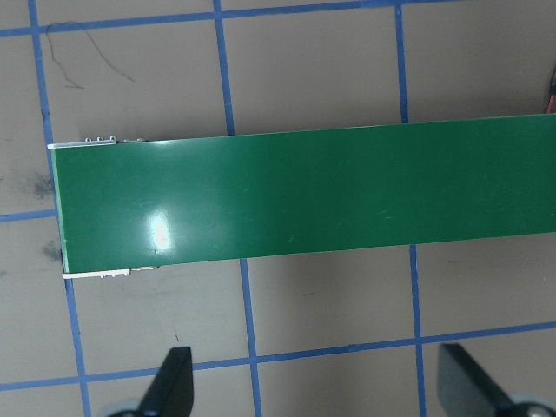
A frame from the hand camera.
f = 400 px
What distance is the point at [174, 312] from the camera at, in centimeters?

56.2 cm

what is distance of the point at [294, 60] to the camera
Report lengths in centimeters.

54.8 cm

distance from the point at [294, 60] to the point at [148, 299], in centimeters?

38.6 cm

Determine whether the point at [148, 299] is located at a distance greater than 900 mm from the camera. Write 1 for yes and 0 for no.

0

